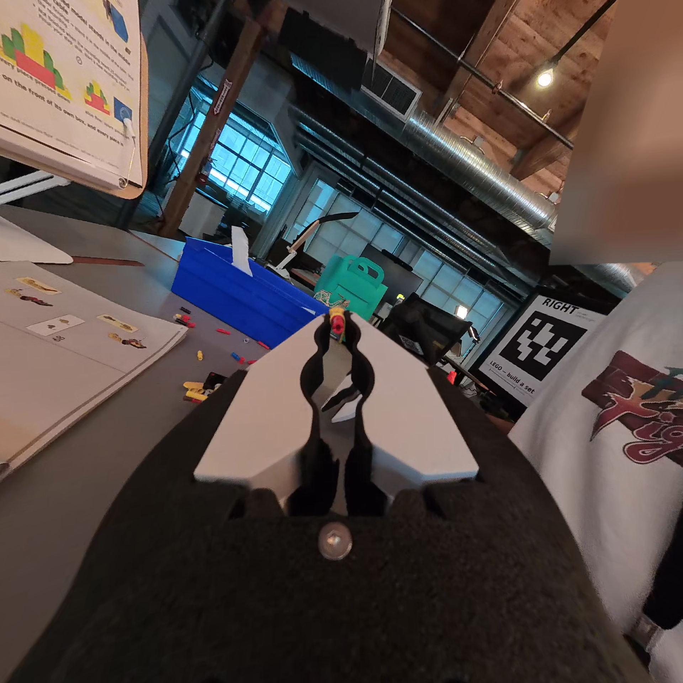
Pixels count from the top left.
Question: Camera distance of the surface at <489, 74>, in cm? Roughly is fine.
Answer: 299

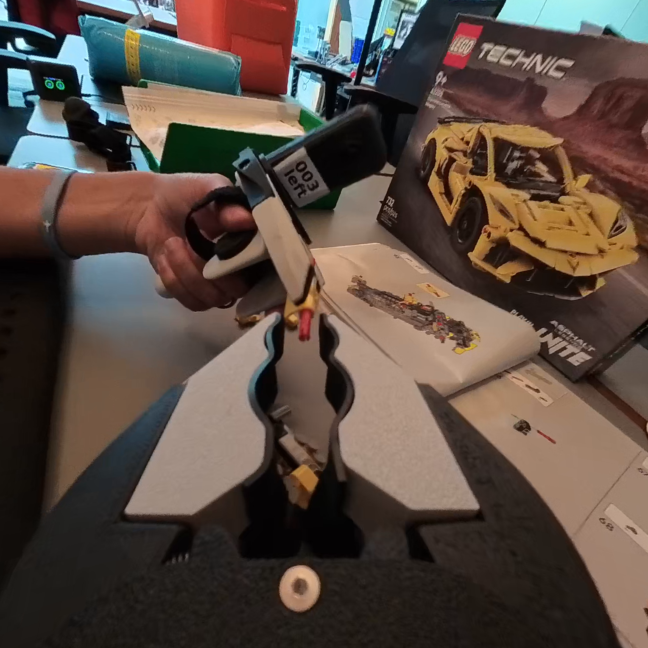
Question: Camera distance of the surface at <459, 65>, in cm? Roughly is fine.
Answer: 47

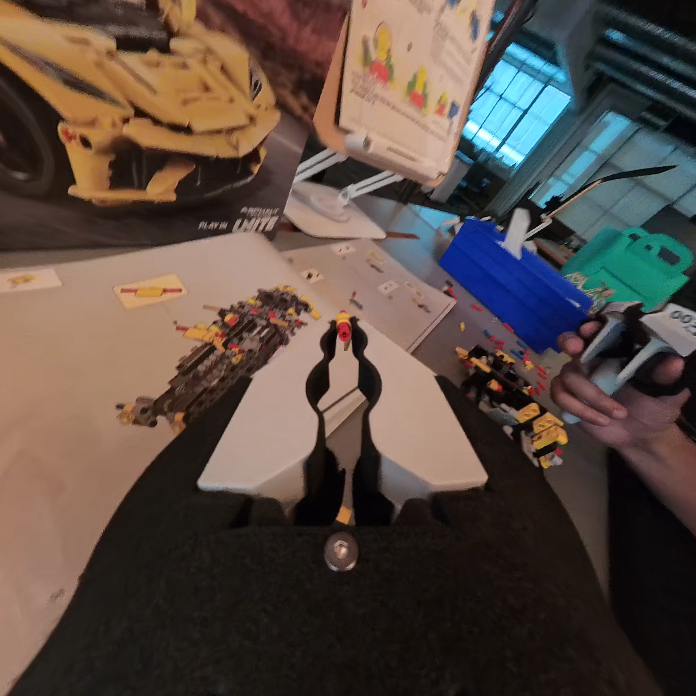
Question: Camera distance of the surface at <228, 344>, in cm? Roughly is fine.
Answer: 22

